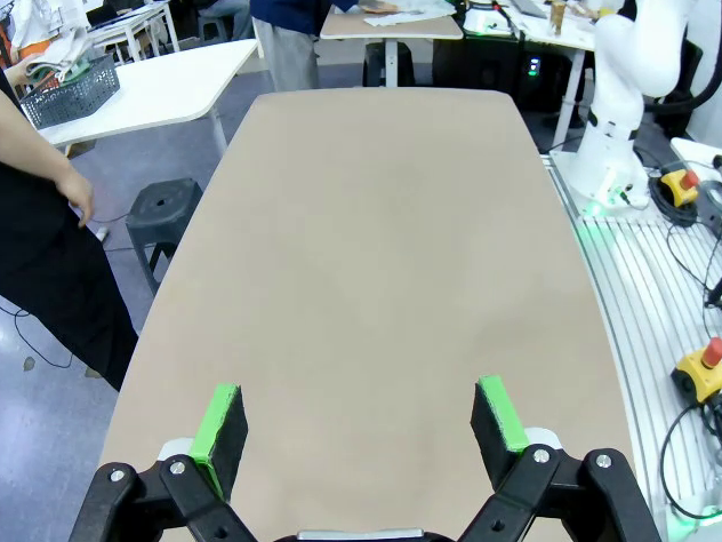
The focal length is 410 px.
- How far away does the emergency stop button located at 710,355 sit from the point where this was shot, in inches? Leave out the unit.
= 18.6
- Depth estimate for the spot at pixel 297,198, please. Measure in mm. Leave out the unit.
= 648
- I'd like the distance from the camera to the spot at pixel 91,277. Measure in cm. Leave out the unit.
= 82.0
